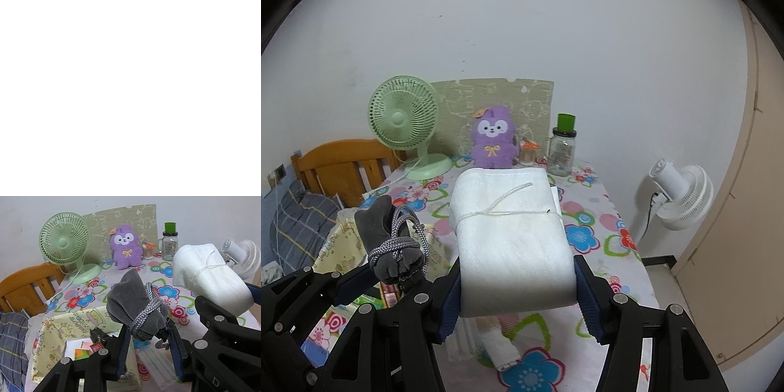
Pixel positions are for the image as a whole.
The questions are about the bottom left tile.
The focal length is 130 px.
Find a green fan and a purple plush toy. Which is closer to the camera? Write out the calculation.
Green fan: pixel (65, 242), depth ≈ 36.7 cm
Purple plush toy: pixel (126, 248), depth ≈ 55.4 cm
Depths: 36.7 < 55.4
Closer to the camera: green fan
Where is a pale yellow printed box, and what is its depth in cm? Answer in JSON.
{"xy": [58, 336], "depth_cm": 25.2}
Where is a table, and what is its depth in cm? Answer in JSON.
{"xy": [79, 296], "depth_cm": 45.2}
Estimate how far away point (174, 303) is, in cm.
38.7
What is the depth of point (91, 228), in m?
0.560
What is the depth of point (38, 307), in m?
0.691
